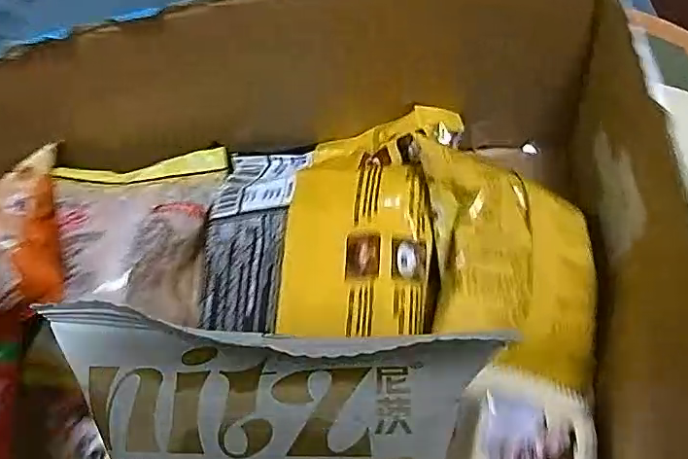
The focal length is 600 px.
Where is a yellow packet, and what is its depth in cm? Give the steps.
Position in the image: (359, 220)
Edges: (289, 209), (432, 233)
Size in the image = sqrt((432 - 289)^2 + (233 - 209)^2) = 145 px
True size ≈ 5.4 cm
Depth = focal length * true size / size in the image = 600 * 5.4 / 145 = 22.3 cm
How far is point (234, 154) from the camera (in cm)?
26.7
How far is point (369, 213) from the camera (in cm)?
21.2
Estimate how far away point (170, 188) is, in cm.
25.5
